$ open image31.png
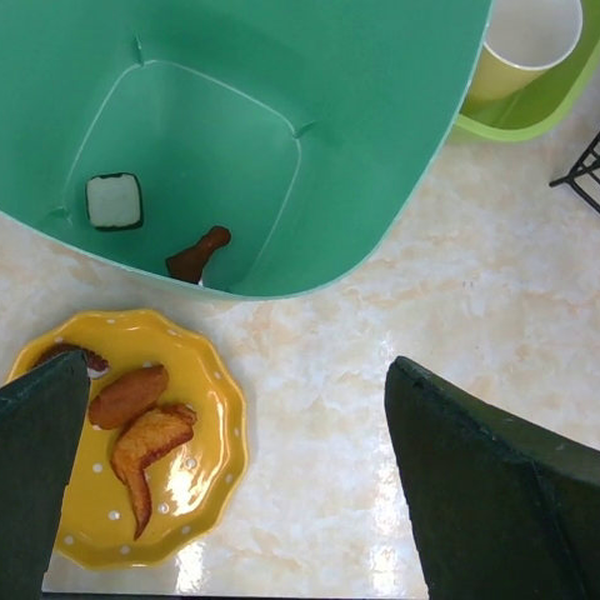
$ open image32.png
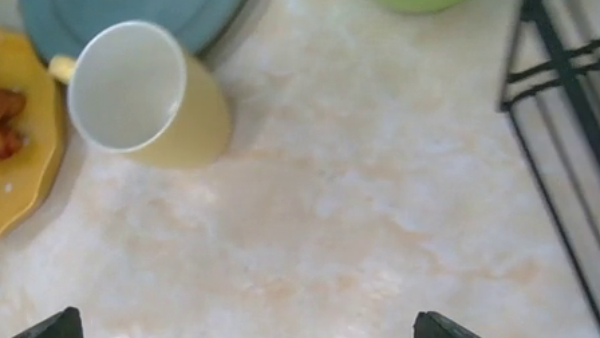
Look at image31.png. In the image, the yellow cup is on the right.
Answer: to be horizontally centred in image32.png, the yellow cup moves right.
